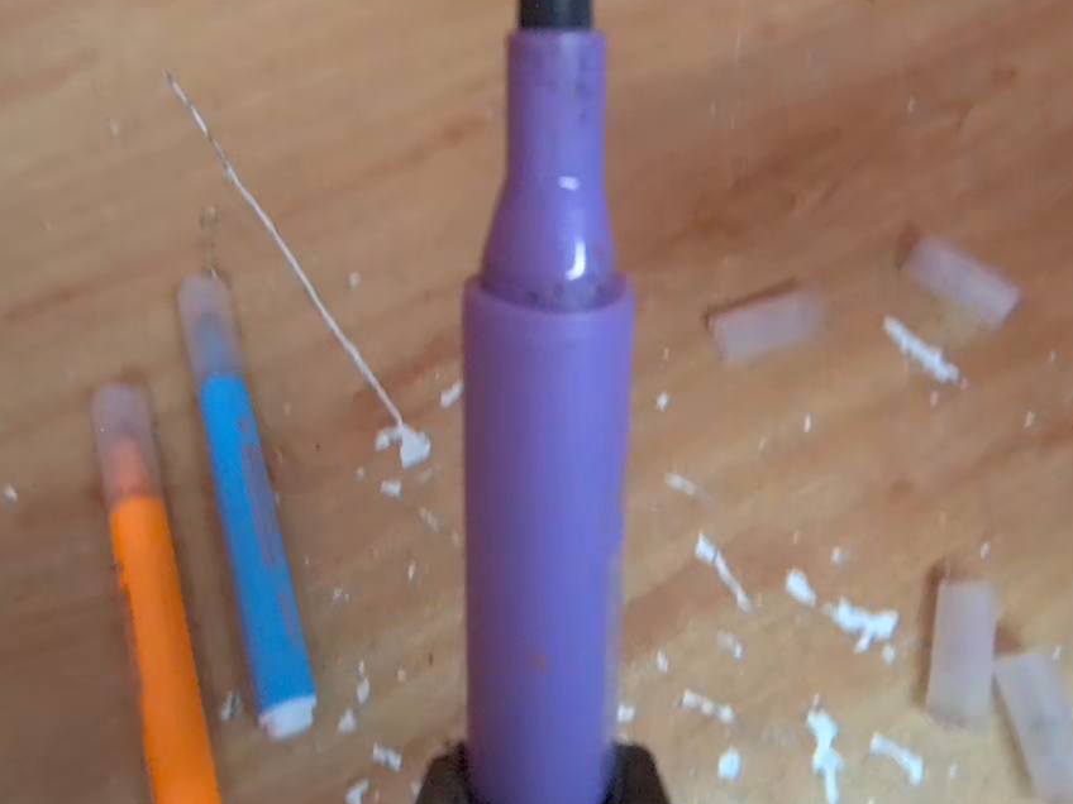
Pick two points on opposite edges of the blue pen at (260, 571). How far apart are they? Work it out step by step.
Real size ≈ 13.6 cm
Endpoints: (201, 275), (293, 735)
Size in pixels = √((293 - 201)² + (735 - 275)²) = 469 px
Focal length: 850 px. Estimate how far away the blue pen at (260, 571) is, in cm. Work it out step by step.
Depth = focal length · real size / size in pixels = 850 · 13.6 / 469 = 24.6 cm
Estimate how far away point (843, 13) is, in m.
0.363
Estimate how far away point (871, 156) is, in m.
0.328
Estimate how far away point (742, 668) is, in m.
0.243
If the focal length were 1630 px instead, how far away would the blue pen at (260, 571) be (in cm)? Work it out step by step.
Depth = focal length · real size / size in pixels = 1630 · 13.6 / 469 = 47.3 cm
